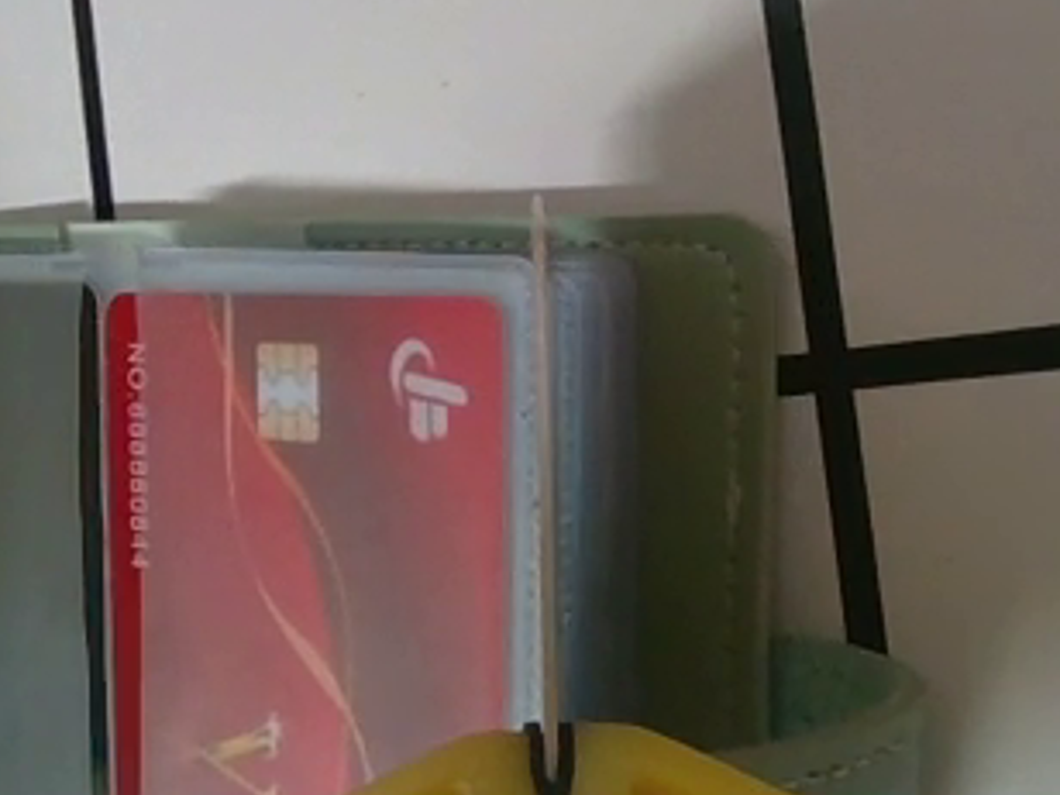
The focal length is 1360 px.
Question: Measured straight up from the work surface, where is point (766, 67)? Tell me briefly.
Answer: Its height is 0.0cm.

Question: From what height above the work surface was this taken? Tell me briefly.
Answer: It's 12.7cm up.

